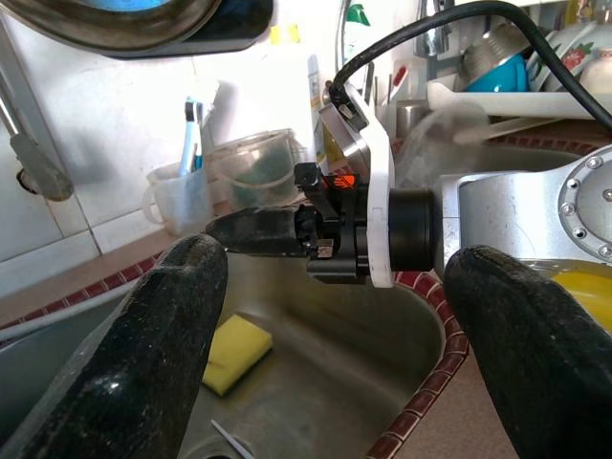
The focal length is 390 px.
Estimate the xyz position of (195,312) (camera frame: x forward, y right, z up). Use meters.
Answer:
(0.078, -0.023, -0.017)

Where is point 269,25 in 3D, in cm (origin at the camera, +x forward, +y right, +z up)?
(57.7, -6.0, 30.4)

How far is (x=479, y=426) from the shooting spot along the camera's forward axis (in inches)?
8.49

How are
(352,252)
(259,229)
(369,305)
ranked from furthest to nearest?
(369,305), (259,229), (352,252)

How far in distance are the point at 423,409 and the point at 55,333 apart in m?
0.346

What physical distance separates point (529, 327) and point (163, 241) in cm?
47.0

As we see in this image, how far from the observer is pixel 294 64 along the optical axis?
1.684 feet

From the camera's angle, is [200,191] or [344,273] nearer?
[344,273]

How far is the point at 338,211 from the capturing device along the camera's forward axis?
0.210 metres

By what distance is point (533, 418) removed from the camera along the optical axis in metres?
0.067

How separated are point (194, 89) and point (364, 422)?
1.352ft

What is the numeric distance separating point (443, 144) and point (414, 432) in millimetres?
587

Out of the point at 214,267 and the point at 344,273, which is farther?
the point at 344,273

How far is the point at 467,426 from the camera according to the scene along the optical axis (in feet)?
0.712

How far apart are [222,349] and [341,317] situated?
0.158 m

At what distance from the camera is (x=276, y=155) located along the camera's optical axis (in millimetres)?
493

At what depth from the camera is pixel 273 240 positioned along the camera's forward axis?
0.228 meters

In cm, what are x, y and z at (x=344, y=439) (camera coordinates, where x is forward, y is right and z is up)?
(38.9, 3.6, -21.6)

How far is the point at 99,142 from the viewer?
1.465 feet

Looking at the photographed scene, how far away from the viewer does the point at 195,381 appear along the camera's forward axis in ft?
0.258

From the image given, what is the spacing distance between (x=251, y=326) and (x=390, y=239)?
1.162 feet

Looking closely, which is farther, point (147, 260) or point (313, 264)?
point (147, 260)

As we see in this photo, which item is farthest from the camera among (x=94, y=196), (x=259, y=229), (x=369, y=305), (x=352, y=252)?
(x=94, y=196)
